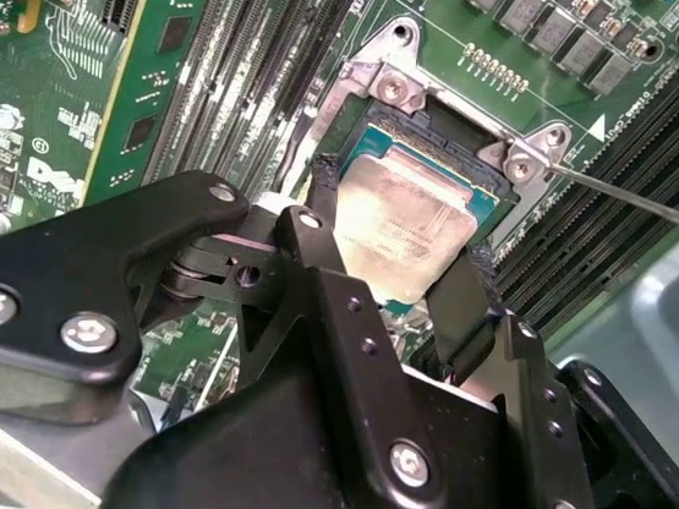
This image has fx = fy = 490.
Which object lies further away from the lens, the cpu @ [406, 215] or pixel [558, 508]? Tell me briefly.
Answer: The cpu @ [406, 215], I'd say.
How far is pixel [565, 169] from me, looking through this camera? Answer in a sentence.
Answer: Pixel [565, 169] sits about 13.9 cm away.
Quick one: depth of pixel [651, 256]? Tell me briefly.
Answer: 16.7 cm, roughly.
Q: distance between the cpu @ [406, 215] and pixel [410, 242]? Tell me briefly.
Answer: Somewhere around 0.9 cm.
